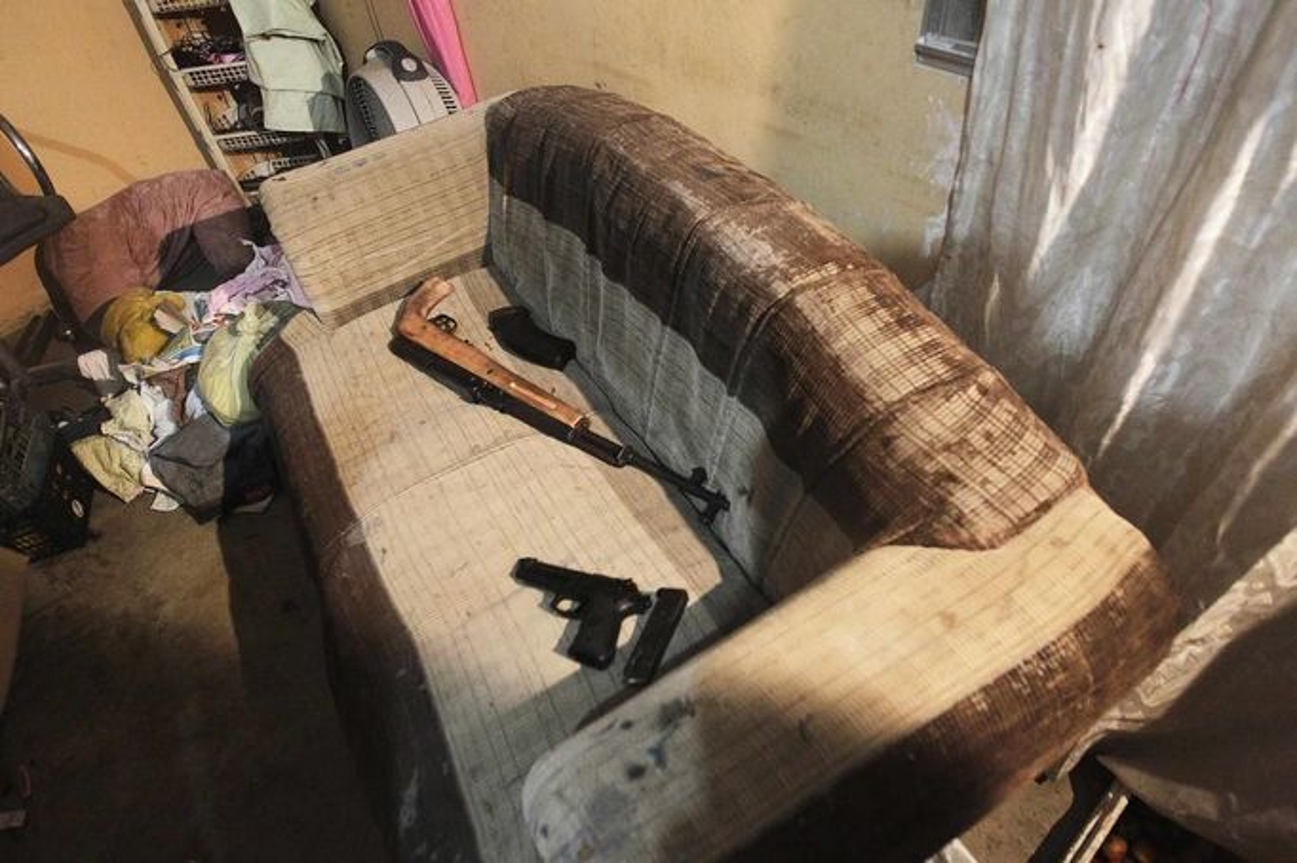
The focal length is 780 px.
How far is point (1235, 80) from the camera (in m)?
0.89
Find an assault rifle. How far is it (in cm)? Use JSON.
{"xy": [522, 394], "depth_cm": 146.1}
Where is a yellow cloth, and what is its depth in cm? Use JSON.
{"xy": [236, 362], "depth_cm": 176.9}
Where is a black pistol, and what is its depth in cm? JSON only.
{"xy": [586, 605], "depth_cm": 118.5}
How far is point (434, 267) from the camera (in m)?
1.81
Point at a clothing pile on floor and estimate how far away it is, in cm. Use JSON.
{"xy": [187, 392], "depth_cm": 189.6}
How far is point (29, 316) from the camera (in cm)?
260.8
